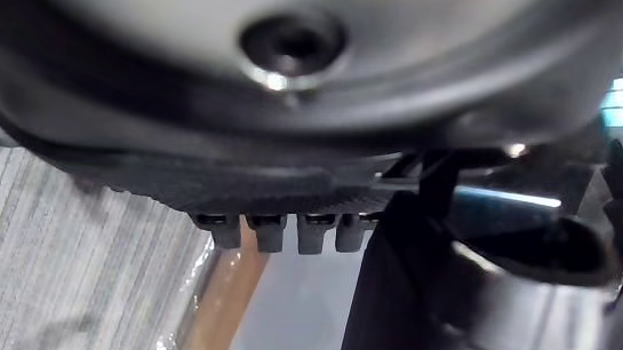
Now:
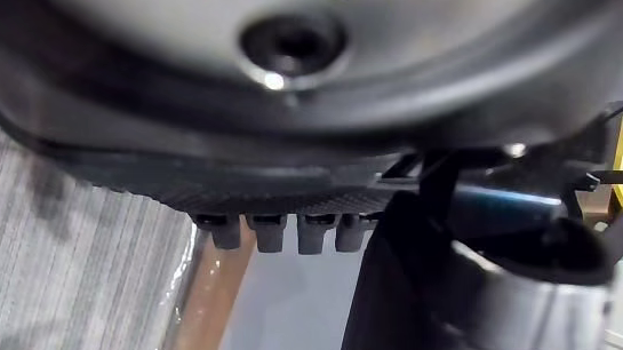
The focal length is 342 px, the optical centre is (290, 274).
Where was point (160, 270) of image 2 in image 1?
[182, 257]
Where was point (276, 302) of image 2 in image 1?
[293, 300]
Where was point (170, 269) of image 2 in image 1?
[193, 257]
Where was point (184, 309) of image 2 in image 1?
[202, 297]
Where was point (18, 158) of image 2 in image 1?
hidden
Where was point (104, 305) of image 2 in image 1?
[125, 286]
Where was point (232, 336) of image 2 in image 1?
[246, 330]
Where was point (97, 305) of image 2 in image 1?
[119, 286]
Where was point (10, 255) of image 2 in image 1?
[41, 229]
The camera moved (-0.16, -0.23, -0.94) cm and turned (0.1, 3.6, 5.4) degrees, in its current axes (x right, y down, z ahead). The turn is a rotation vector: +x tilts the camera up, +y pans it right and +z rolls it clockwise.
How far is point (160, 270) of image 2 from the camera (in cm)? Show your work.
In image 1: (182, 257)
Lens distortion: small
With the camera's turn undone = (182, 257) rotated by (-0.1, -3.6, -5.4) degrees = (157, 269)
Disparity in x = 157 - 160 = -3 px, too small to triangulate
Depth by eye ≈ 67.7 cm
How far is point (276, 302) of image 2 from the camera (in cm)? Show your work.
In image 1: (293, 300)
Lens distortion: small
With the camera's turn undone = (293, 300) rotated by (-0.1, -3.6, -5.4) degrees = (274, 301)
Disparity in x = 274 - 276 = -2 px, too small to triangulate
Depth by eye ≈ 47.9 cm
